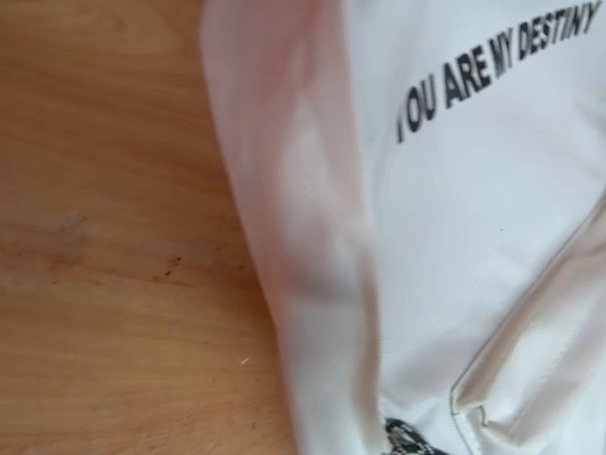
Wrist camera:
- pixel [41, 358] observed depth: 22.8 cm.
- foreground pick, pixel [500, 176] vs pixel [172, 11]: Pixel [500, 176].
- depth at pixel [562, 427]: 18.7 cm.
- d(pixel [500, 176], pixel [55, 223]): 22.1 cm.
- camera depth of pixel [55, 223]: 24.3 cm.
